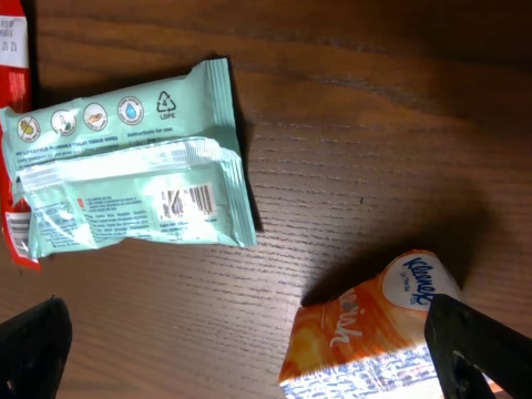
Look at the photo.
### Suppose a hand passes sideways just in front of the lens, blocking the orange pocket tissue pack at pixel 357,356 later than the barcode at pixel 190,201. From which side, left or right, did it enter?
A. left B. right
A

### Suppose the robot spins its wrist half a turn around the camera's viewing axis. Would the barcode at pixel 190,201 then appear left or right of the orange pocket tissue pack at pixel 357,356?
A. left B. right
B

